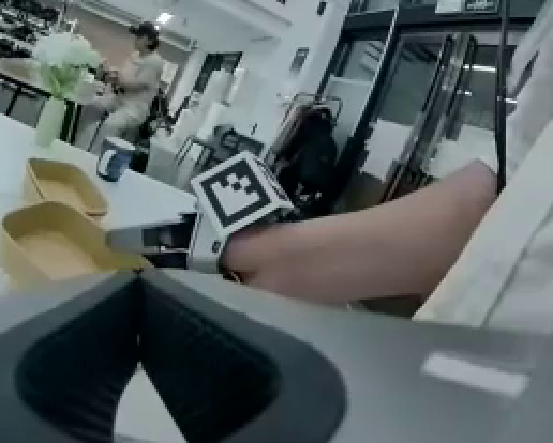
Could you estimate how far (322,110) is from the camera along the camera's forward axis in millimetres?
3298

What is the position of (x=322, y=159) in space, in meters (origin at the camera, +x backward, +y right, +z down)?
(-3.244, 0.454, -0.576)

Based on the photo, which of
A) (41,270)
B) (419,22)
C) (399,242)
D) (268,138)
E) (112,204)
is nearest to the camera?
(41,270)

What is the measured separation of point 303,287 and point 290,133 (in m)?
3.227

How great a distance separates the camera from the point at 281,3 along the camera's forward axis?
13.669 feet

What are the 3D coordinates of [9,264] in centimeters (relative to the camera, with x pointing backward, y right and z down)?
(-24.3, -23.9, 5.9)

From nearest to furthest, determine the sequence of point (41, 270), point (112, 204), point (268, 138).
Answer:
1. point (41, 270)
2. point (112, 204)
3. point (268, 138)

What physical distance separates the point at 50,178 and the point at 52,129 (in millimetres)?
227

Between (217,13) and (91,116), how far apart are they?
9.822ft

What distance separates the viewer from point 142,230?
32.2cm

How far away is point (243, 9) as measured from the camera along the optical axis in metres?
4.038

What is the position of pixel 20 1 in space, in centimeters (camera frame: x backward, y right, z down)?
(-263.6, -324.7, -285.5)

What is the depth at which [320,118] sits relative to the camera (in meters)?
3.295

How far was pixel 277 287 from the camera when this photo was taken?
1.051 ft

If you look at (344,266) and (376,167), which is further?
(376,167)

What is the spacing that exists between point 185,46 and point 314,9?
215.2 centimetres

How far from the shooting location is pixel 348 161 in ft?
11.465

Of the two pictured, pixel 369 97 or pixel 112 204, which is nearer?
pixel 112 204

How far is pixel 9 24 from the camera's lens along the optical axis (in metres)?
2.694

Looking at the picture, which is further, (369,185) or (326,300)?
(369,185)

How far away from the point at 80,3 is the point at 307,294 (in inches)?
204.09

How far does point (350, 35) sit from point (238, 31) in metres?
1.851

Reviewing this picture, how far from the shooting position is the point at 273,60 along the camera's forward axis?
14.451 ft
